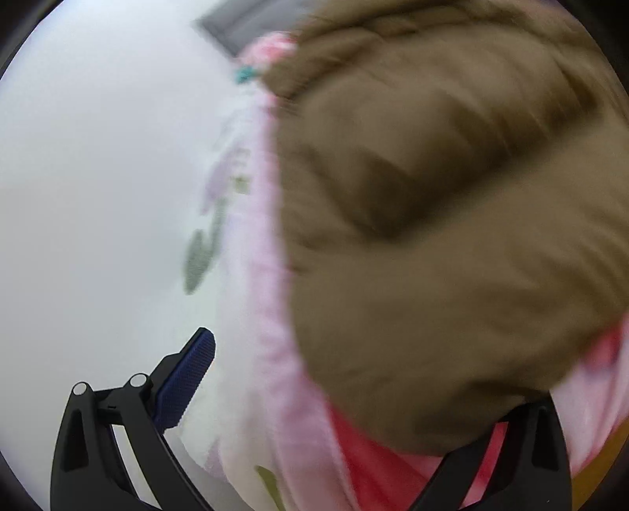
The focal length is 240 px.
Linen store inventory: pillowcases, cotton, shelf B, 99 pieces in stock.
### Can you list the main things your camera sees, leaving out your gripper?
Puffy brown fabric, pink and white bedding, pale wall

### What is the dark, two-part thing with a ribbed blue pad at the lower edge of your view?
It is your own gripper, with its fingers held open.

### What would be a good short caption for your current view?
Gripper reaching over rumpled bedding

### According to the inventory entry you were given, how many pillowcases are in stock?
The entry lists 99 pieces in stock.

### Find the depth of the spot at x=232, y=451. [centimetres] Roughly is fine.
15 cm

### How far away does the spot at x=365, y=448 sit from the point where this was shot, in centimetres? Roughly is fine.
10 cm

